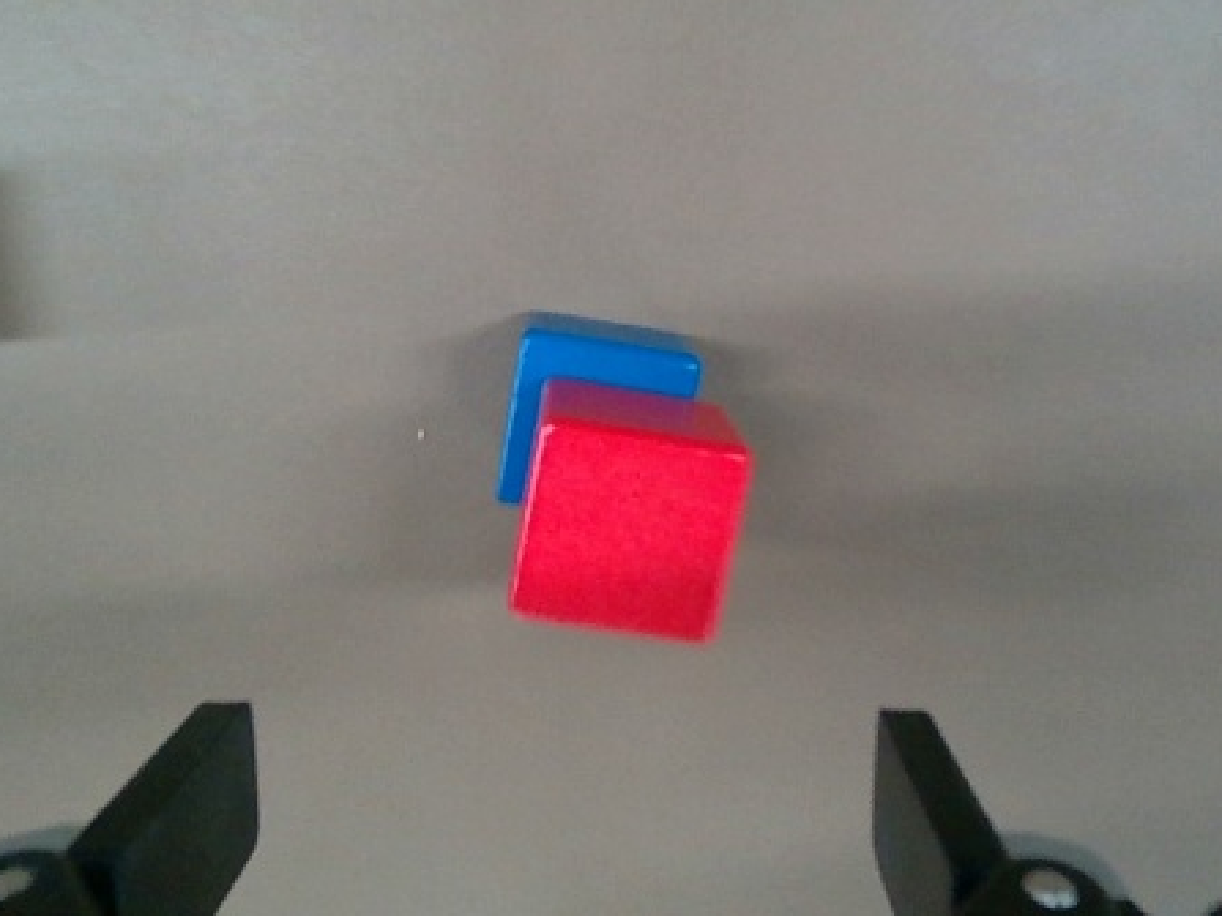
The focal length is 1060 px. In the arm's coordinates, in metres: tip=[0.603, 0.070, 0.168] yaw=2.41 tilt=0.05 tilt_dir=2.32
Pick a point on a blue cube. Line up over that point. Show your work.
Blue cube: at (602, 356)
Spot straight below the gripper: (579, 581)
Error right in the picture ~ 0.007 m
Error up in the picture ~ 0.044 m
Picture right, in the arm's axes = (cos(yaw), sin(yaw)) = (cos(2.41), sin(2.41)) = (-0.744, 0.668)
Picture up, in the arm's axes = (-sin(yaw), cos(yaw)) = (-0.668, -0.744)
Move = error right * picture right + error up * picture up = 0.007 * (-0.744, 0.668) + 0.044 * (-0.668, -0.744) = (-0.035, -0.028) m
Goal = tip + move = (0.603, 0.070) + (-0.035, -0.028) = (0.568, 0.042) m
Length of the move = sqrt((-0.035)**2 + (-0.028)**2) = 0.045 m
Lined up before the move (within 0.02 m)? 0.045 >= 0.02, so no
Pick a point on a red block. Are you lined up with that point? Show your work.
Red block: at (630, 512)
Spot straight below the gripper: (579, 581)
Error right in the picture ~ 0.011 m
Error up in the picture ~ 0.016 m
Picture right, in the arm's axes = (cos(yaw), sin(yaw)) = (cos(2.41), sin(2.41)) = (-0.744, 0.668)
Picture up, in the arm's axes = (-sin(yaw), cos(yaw)) = (-0.668, -0.744)
Move = error right * picture right + error up * picture up = 0.011 * (-0.744, 0.668) + 0.016 * (-0.668, -0.744) = (-0.019, -0.005) m
Goal = tip + move = (0.603, 0.070) + (-0.019, -0.005) = (0.584, 0.065) m
Length of the move = sqrt((-0.019)**2 + (-0.005)**2) = 0.01965 m
Lined up (within 0.02 m)? 0.01965 < 0.02, so yes
